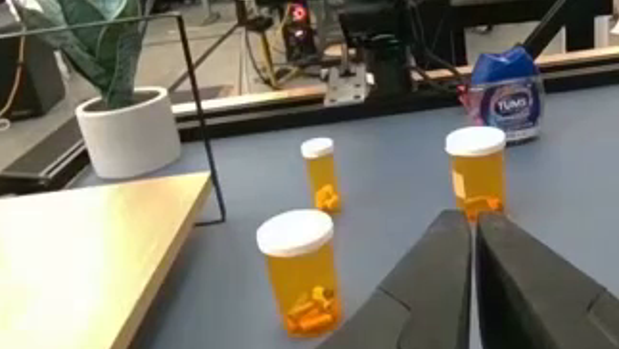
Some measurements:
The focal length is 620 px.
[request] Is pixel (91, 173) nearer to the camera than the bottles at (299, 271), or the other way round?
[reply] the bottles at (299, 271)
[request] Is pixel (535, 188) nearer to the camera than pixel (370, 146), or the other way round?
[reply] pixel (535, 188)
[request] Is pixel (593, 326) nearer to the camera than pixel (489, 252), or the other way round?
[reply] pixel (593, 326)
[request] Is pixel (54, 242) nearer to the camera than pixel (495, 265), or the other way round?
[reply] pixel (495, 265)
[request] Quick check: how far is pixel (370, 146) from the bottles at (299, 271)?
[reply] 204 mm
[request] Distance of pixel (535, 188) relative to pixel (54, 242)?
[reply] 308 mm
